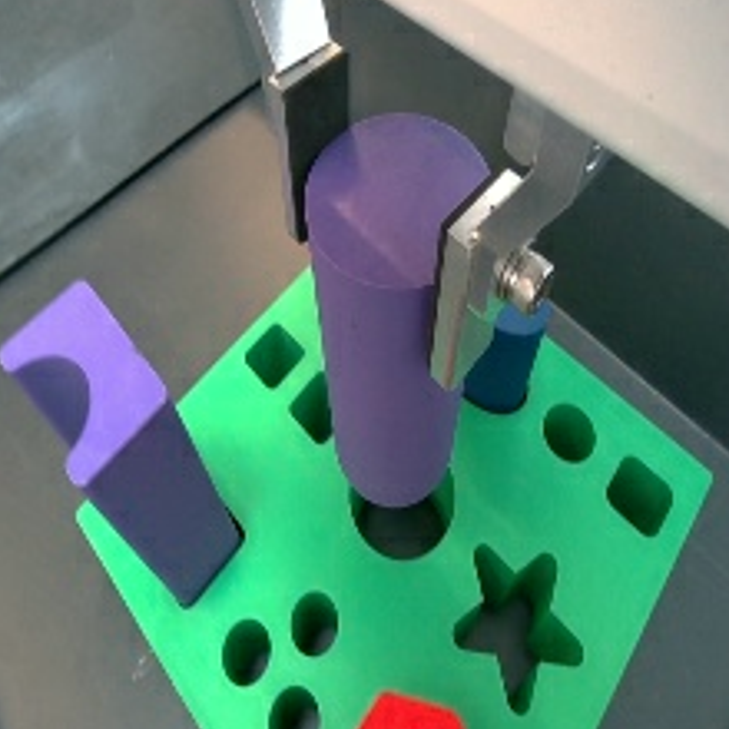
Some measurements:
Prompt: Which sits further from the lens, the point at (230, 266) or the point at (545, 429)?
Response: point at (230, 266)

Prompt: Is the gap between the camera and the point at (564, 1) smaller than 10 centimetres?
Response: Yes.

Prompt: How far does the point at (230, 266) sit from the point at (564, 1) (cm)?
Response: 35.6

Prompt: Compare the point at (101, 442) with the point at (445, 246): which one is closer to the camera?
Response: point at (445, 246)

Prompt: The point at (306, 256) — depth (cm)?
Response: 39.9

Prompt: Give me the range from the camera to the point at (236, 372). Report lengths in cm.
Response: 29.3

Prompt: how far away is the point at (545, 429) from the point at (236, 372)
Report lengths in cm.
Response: 17.6

